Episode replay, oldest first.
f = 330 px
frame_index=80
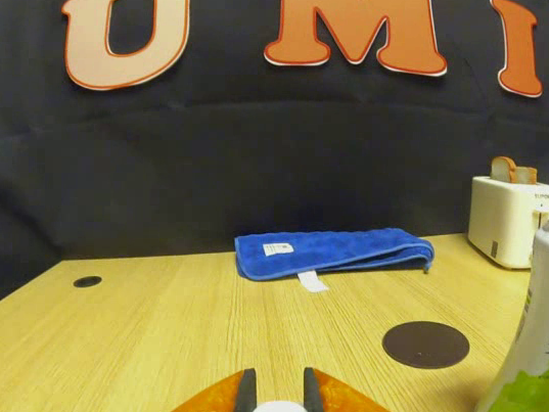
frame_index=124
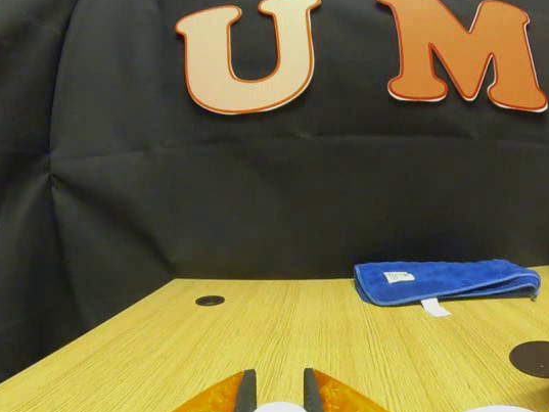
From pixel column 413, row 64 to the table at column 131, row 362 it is 76 centimetres.
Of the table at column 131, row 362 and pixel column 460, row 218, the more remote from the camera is pixel column 460, row 218.
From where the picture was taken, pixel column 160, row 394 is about 29 centimetres away.
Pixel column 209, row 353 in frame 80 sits 33 centimetres from the camera.
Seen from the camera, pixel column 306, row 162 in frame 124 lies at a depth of 65 centimetres.
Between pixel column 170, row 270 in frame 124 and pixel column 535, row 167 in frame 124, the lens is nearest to pixel column 535, row 167 in frame 124.
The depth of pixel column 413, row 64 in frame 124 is 56 centimetres.
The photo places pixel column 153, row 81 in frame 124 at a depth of 67 centimetres.
